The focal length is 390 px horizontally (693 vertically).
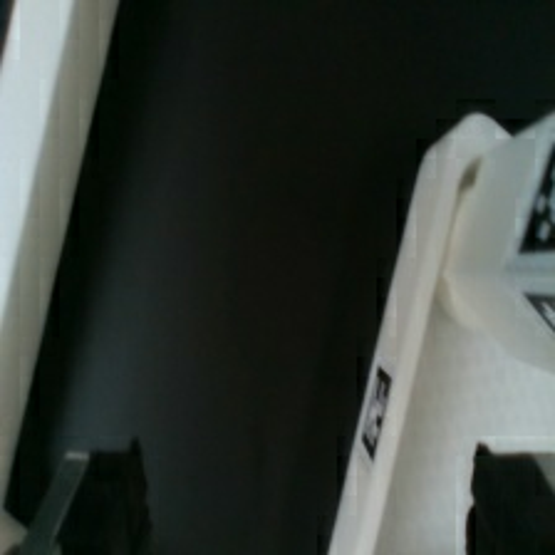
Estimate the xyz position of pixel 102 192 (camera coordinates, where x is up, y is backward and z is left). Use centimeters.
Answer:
(2.1, -18.2, 8.3)

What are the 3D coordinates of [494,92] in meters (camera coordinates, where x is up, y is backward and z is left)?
(0.047, -0.181, -0.098)

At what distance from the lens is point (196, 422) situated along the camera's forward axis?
181mm

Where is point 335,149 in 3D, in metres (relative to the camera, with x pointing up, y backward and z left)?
(0.032, -0.181, -0.025)

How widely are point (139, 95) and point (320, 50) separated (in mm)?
85

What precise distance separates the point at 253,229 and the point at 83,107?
0.273 feet

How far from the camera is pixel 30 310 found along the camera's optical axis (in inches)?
6.81

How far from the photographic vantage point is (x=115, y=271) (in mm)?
182

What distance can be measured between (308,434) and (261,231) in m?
0.06

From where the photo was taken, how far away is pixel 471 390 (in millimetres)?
178

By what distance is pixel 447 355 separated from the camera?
178mm

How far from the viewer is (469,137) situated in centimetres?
14.2

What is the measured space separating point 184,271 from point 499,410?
14.8 cm

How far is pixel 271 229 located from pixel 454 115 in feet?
0.29

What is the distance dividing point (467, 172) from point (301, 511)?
10.7 centimetres

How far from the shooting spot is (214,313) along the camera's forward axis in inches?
7.15

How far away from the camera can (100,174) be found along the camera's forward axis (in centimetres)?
18.2

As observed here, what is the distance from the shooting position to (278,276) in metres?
0.18
